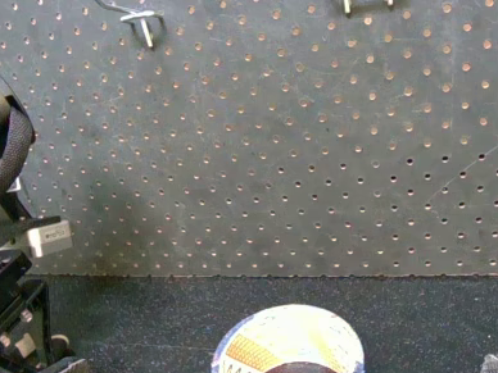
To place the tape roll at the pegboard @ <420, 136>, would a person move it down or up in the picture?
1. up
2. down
1
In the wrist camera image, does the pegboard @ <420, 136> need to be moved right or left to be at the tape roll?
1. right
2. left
2
